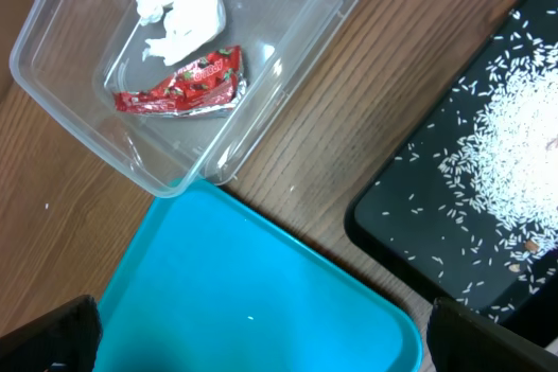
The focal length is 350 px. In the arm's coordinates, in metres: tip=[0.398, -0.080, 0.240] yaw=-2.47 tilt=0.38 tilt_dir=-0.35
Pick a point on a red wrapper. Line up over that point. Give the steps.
Red wrapper: at (203, 90)
Where the gripper would land: (315, 199)
Offset right in the picture ≈ -0.106 m
Offset up in the picture ≈ 0.103 m
Picture right, in the arm's axes = (cos(yaw), sin(yaw)) = (cos(-2.47), sin(-2.47)) = (-0.783, -0.622)
Picture up, in the arm's axes = (-sin(yaw), cos(yaw)) = (0.622, -0.783)
Move = offset right * picture right + offset up * picture up = -0.106 * (-0.783, -0.622) + 0.103 * (0.622, -0.783) = (0.147, -0.015) m
Goal = tip + move = (0.398, -0.080) + (0.147, -0.015) = (0.545, -0.095) m
Length of the move = sqrt(0.147^2 + (-0.015)^2) = 0.148 m
Lined up before moving (within 0.02 m)? 0.148 >= 0.02, so no
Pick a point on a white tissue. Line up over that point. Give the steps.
White tissue: at (195, 17)
Where the gripper would land: (315, 199)
Offset right in the picture ≈ -0.107 m
Offset up in the picture ≈ 0.166 m
Picture right, in the arm's axes = (cos(yaw), sin(yaw)) = (cos(-2.47), sin(-2.47)) = (-0.783, -0.622)
Picture up, in the arm's axes = (-sin(yaw), cos(yaw)) = (0.622, -0.783)
Move = offset right * picture right + offset up * picture up = -0.107 * (-0.783, -0.622) + 0.166 * (0.622, -0.783) = (0.187, -0.063) m
Goal = tip + move = (0.398, -0.080) + (0.187, -0.063) = (0.585, -0.143) m
Length of the move = sqrt(0.187^2 + (-0.063)^2) = 0.197 m
Lined up before moving (within 0.02 m)? 0.197 >= 0.02, so no
